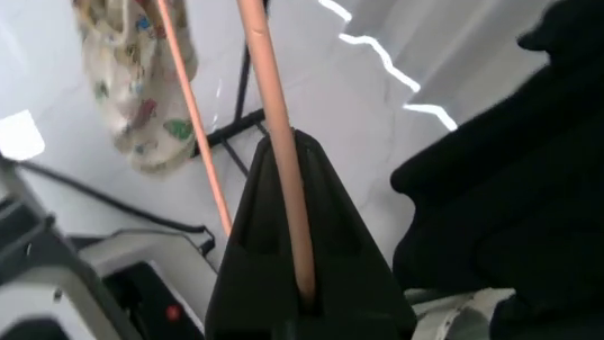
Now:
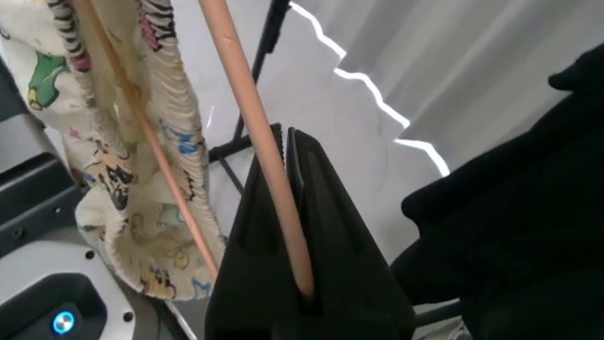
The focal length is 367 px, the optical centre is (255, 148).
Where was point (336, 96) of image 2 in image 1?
[342, 63]
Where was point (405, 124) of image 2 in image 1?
[415, 88]
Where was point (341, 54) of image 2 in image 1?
[346, 18]
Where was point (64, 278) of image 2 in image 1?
[33, 319]
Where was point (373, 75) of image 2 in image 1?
[381, 39]
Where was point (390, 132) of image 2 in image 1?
[398, 98]
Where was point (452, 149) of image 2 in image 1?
[464, 110]
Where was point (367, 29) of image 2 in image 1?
out of view
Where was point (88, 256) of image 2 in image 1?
[56, 295]
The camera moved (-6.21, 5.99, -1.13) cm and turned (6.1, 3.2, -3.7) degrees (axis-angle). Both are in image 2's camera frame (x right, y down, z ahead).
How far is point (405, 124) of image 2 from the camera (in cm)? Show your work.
Same point in image 1: (415, 88)
Lens distortion: small
Without the rotation = (415, 88) rotated by (-6.1, -3.2, 3.7) degrees = (392, 138)
Parallax in y = 138 - 124 = 14 px
Pixels from centre = 138 - 148 = -10 px
Depth = (focal length * move down - pixels from centre * move ahead) / parallax = (367 * 5.99 - (-10) * (-1.13)) / 14 = (2198.33 - 11.3) / 14 = 2187.03 / 14 = 156.2 cm
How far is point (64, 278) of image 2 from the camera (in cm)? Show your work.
Same point in image 1: (33, 319)
Lens distortion: small
Without the rotation = (33, 319) rotated by (-6.1, -3.2, 3.7) degrees = (-23, 360)
Parallax in x = -23 - 64 = -87 px
Pixels from centre = -23 - 255 = -278 px
Depth = (focal length * move right - pixels from centre * move ahead) / parallax = (367 * (-6.21) - (-278) * (-1.13)) / (-87) = (-2279.07 - 314.14) / (-87) = -2593.21 / (-87) = 29.8 cm
